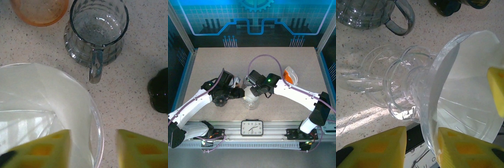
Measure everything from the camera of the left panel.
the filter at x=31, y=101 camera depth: 0.27 metres
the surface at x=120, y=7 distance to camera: 0.18 metres
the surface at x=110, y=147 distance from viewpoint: 0.27 metres
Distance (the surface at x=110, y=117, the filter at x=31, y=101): 0.16 metres
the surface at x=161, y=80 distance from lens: 0.26 metres
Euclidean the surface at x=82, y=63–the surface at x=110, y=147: 0.17 metres
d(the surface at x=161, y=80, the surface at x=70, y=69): 0.18 metres
